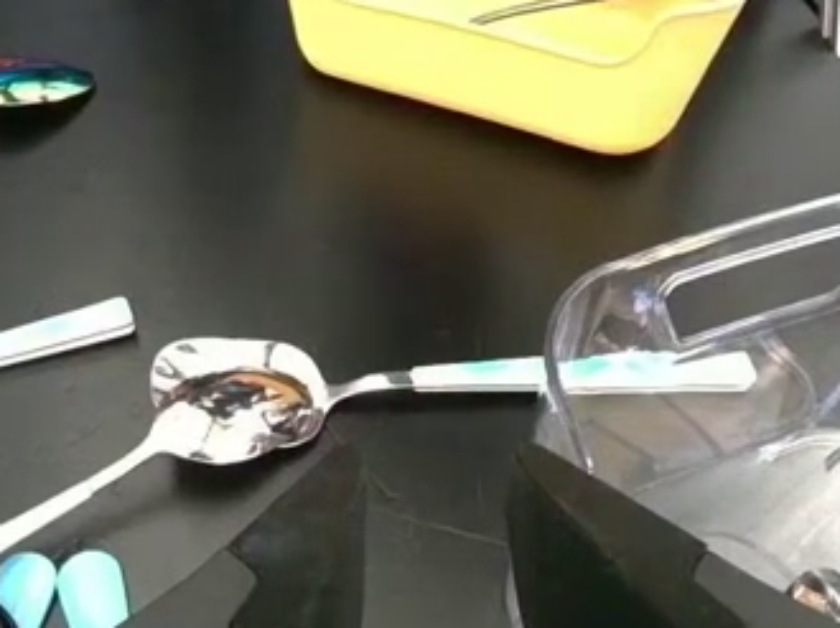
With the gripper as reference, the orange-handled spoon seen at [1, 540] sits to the left.
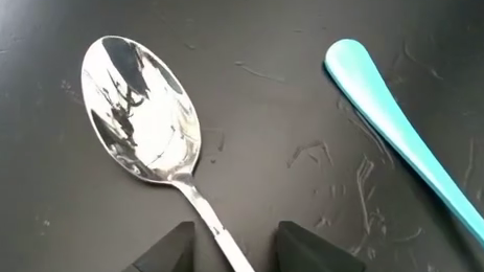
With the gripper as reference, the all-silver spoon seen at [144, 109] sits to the left.
